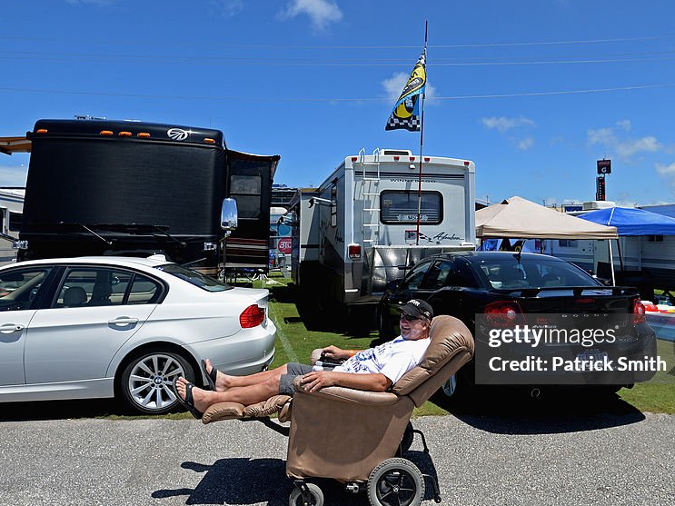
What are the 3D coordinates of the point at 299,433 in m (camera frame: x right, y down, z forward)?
(-0.22, 1.07, 3.91)

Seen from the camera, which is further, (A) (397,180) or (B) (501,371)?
(A) (397,180)

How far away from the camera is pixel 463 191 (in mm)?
10848

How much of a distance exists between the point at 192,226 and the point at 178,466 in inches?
180

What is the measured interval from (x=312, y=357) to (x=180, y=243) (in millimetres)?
4328

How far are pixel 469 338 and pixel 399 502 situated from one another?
1.07 metres

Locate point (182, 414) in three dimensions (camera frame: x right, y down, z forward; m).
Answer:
(-1.40, 1.46, 6.04)

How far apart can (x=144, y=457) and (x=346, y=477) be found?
1824 mm

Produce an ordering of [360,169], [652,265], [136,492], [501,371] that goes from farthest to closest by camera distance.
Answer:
1. [652,265]
2. [360,169]
3. [501,371]
4. [136,492]

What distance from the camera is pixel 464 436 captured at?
17.5 feet

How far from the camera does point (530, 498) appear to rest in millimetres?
4124

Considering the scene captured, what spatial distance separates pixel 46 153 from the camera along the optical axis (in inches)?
349

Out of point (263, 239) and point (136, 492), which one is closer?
point (136, 492)

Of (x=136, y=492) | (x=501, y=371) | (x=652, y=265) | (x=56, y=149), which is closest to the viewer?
(x=136, y=492)

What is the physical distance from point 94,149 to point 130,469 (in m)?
5.29

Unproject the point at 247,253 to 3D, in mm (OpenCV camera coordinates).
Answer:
(-1620, -2, 12000)

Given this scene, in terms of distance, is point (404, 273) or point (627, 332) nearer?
point (627, 332)

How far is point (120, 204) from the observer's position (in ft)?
28.6

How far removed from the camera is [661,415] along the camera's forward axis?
228 inches

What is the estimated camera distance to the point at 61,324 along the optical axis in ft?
19.3

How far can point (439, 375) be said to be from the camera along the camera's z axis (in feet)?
13.0

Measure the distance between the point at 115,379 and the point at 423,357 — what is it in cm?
322

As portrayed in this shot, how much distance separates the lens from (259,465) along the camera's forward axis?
4.82 metres
